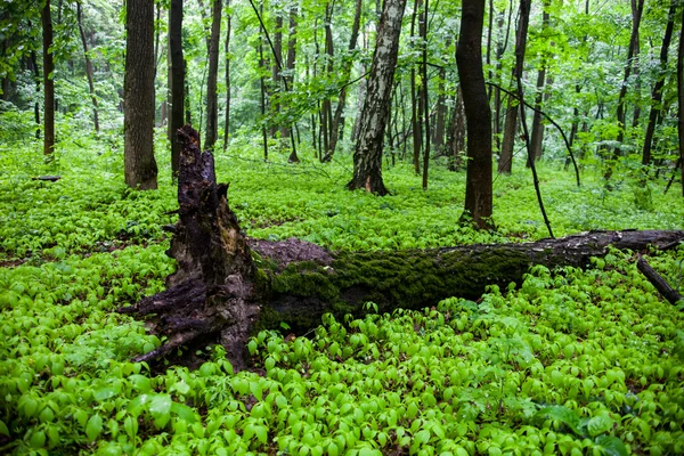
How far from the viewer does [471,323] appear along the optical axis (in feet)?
15.4

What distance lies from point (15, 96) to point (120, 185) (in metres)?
22.7

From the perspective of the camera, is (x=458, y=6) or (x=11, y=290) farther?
(x=458, y=6)

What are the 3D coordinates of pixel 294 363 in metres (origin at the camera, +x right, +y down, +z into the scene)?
(-0.46, 1.30, 3.99)

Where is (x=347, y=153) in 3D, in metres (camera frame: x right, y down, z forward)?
(0.26, -3.83, 21.25)

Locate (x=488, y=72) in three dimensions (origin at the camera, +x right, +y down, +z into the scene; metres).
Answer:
(4.09, -4.34, 11.56)

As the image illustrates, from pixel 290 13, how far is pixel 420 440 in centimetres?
1904

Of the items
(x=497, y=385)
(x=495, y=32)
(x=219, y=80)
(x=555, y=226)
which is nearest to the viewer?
(x=497, y=385)

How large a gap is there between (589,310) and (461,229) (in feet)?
10.2

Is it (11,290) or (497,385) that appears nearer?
(497,385)

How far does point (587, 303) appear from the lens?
496 cm

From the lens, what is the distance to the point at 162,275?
5.50 meters

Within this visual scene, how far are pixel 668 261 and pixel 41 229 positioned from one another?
9.96 m

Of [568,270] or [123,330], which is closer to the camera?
[123,330]

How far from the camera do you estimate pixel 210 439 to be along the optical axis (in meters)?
2.65

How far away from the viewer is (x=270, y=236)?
21.9 ft

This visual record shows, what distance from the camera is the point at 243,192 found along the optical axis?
35.9 feet

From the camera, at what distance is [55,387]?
9.45 feet

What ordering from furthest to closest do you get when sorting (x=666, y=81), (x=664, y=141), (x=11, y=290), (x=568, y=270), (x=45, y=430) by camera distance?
(x=664, y=141), (x=666, y=81), (x=568, y=270), (x=11, y=290), (x=45, y=430)

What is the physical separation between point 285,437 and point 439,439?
1.08 metres

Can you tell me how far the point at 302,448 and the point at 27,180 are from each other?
37.4ft

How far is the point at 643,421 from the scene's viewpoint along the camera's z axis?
270 cm

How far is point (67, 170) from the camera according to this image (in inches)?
498
